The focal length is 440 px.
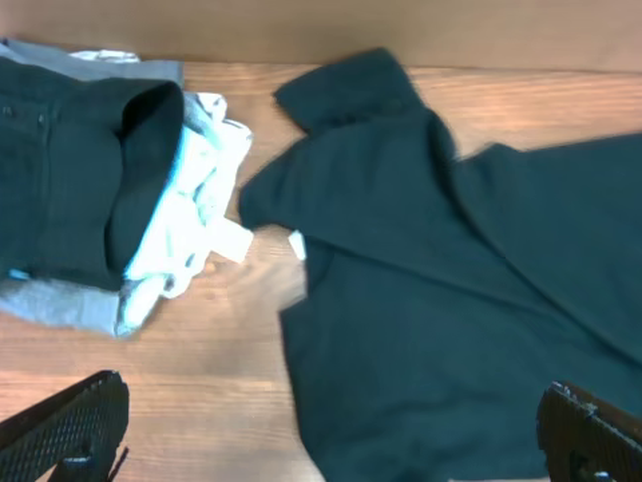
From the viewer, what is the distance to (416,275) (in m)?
0.463

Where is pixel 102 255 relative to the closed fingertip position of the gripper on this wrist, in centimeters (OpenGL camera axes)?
(-17.4, 2.3, -25.1)

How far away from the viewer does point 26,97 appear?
0.379m

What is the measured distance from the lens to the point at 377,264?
0.465 m

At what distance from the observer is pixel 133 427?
1.467 feet

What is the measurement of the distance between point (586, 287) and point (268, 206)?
0.354 metres

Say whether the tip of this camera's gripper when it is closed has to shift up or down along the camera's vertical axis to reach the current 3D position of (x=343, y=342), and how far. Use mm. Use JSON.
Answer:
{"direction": "down", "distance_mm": 71}

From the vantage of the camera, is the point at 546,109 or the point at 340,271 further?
the point at 546,109

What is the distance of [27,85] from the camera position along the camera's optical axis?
0.384 meters

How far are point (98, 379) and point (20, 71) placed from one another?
0.416 m

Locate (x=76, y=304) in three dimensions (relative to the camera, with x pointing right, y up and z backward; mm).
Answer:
(-220, -57, -397)

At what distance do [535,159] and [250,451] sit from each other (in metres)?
0.457

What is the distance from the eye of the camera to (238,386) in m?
0.456

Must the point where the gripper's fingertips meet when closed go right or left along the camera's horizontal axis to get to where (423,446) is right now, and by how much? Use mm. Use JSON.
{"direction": "right", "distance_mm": 101}

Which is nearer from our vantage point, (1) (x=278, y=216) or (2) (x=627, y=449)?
(2) (x=627, y=449)

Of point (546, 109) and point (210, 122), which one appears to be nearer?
point (210, 122)

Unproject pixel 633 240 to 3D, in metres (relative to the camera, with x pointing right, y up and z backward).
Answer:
(0.357, 0.001, -0.480)

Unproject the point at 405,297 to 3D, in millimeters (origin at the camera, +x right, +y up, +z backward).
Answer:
(91, -60, -460)

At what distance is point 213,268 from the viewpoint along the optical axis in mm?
485

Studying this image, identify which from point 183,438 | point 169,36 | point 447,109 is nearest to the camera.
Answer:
point 183,438

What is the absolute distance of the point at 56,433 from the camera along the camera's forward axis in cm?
7.4

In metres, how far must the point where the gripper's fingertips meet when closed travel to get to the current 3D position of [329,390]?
0.364

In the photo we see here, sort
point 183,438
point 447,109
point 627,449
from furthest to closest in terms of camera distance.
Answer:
point 447,109, point 183,438, point 627,449

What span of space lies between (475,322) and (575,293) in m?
0.115

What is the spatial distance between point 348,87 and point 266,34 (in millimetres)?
107

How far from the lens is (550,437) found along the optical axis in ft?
0.291

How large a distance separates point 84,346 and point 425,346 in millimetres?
360
